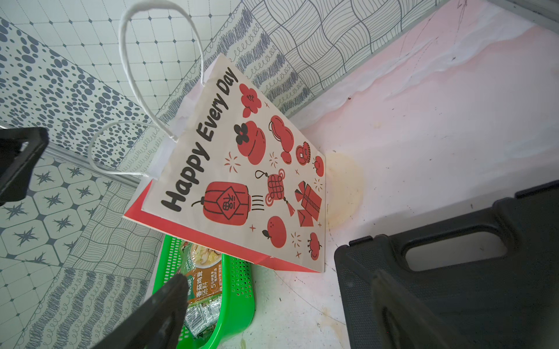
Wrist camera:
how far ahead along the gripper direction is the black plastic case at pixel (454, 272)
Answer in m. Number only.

0.053

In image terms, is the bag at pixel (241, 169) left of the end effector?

yes

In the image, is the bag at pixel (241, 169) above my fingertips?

yes

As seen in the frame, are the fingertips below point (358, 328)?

no

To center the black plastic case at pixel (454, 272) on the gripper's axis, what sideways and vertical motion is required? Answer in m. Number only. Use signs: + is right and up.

[0.153, -0.062]

